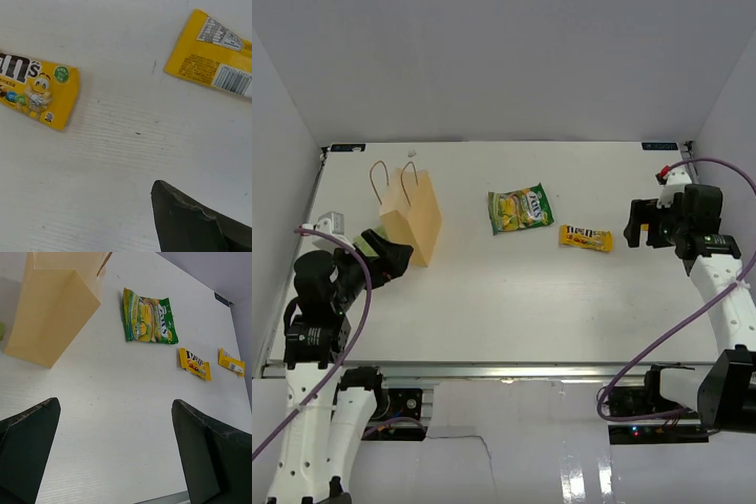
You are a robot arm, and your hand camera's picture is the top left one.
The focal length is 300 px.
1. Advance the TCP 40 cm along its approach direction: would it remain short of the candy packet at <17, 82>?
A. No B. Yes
A
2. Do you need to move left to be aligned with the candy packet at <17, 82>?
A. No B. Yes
B
